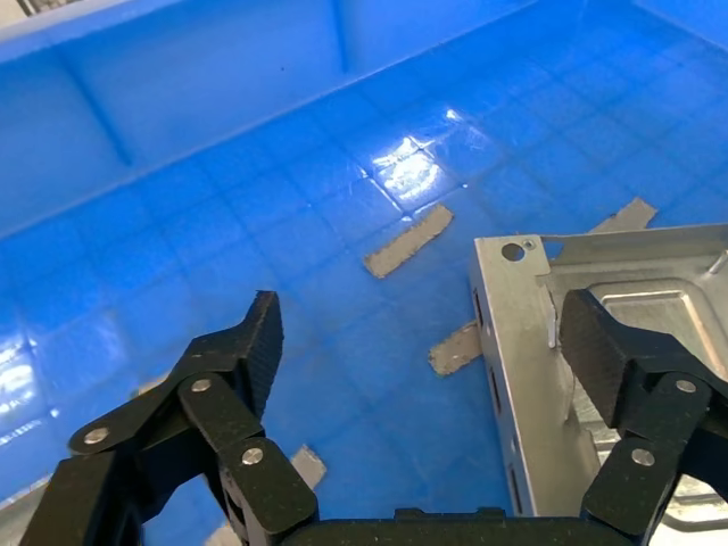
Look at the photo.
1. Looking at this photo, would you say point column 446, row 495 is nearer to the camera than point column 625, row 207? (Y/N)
Y
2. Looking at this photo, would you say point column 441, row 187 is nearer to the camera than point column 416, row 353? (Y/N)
N
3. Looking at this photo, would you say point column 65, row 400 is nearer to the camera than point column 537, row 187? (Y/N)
Y
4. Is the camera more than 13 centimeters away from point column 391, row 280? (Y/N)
Y
